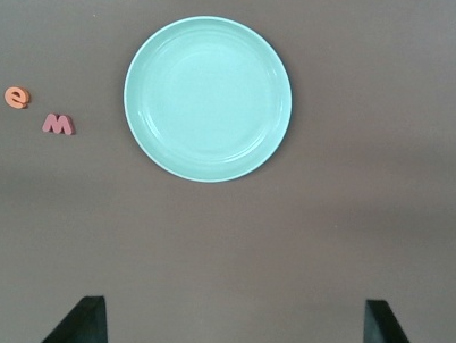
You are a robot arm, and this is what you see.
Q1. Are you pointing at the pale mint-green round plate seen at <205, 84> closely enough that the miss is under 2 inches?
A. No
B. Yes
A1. A

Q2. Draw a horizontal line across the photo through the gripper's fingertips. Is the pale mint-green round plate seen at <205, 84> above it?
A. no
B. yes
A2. B

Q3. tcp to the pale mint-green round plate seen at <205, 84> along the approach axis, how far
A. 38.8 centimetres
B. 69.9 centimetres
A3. A

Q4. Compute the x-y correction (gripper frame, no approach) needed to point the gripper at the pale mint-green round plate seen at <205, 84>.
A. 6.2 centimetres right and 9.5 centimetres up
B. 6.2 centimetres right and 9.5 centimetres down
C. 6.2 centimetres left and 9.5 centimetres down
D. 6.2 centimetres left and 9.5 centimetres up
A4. D

